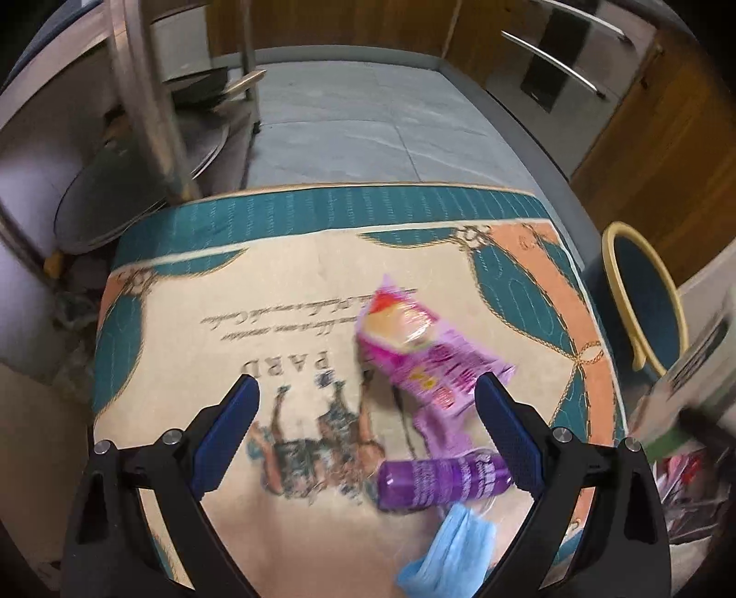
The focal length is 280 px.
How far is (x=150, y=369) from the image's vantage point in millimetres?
167

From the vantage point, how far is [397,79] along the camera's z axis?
0.972 meters

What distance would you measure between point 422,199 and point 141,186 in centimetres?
34.3

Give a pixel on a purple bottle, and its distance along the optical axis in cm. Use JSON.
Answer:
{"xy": [442, 479], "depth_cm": 13.8}

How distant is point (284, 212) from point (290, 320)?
0.341 feet

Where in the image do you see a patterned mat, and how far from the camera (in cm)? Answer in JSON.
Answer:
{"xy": [184, 285], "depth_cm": 20.0}

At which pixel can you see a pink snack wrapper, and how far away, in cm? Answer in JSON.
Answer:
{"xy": [423, 350], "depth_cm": 16.4}

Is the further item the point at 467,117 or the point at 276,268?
the point at 467,117

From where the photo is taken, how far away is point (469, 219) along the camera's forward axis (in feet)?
0.880

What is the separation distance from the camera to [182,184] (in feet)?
0.717

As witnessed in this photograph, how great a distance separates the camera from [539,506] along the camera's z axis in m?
0.042

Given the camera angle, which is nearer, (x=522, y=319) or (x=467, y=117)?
(x=522, y=319)

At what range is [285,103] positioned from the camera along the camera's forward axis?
0.767m

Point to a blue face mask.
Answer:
(451, 548)

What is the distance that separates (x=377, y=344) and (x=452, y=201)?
0.189 m

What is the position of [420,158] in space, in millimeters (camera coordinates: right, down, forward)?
(149, -384, 682)

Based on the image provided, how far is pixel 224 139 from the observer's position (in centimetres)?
31.4

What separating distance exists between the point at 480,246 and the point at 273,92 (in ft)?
3.357

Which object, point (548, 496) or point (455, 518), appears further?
point (455, 518)

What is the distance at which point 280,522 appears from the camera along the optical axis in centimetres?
13.7

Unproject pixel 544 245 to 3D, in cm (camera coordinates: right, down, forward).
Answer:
(20.1, -6.4, 26.8)
